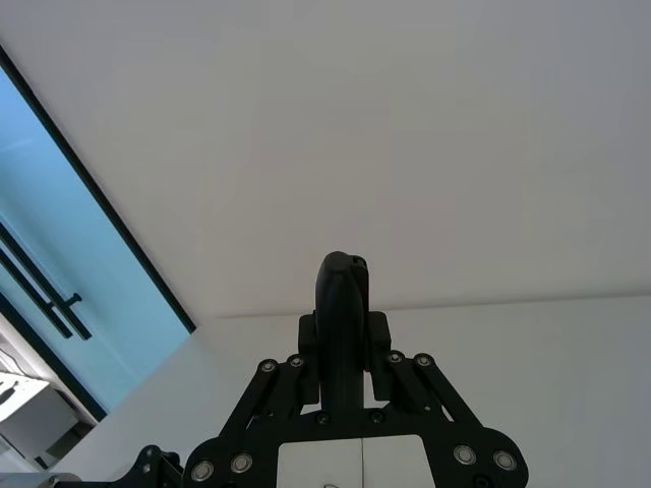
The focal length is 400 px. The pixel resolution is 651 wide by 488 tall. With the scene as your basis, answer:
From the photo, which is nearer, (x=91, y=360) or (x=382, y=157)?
(x=382, y=157)

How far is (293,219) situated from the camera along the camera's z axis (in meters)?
0.632

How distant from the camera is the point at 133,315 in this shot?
1.209 m

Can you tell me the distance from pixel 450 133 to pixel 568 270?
234mm

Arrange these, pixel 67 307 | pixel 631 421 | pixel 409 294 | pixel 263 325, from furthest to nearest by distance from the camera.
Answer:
pixel 67 307
pixel 263 325
pixel 409 294
pixel 631 421

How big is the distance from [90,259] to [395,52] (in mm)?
1066

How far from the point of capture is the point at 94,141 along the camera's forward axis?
72.1cm

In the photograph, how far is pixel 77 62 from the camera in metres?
0.641

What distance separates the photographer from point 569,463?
1.115 feet

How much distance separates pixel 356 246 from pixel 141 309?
0.827 meters

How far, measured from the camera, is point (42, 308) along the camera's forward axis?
1.425 meters

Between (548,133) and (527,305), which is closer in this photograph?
(548,133)

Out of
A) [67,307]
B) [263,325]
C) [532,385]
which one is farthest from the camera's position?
[67,307]

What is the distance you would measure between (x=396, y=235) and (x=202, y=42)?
1.236 ft

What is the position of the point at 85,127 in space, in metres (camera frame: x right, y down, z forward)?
(-0.433, -0.209, 0.710)

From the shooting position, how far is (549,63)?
399mm

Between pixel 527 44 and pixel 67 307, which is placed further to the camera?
pixel 67 307

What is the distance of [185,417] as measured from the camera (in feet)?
1.923

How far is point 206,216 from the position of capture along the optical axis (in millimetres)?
705

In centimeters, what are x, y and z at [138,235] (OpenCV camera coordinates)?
(-38.9, -1.8, 82.1)

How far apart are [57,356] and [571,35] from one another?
2.028m

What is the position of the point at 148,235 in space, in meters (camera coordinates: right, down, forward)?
(-0.363, -0.018, 0.806)

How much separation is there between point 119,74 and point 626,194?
2.331ft
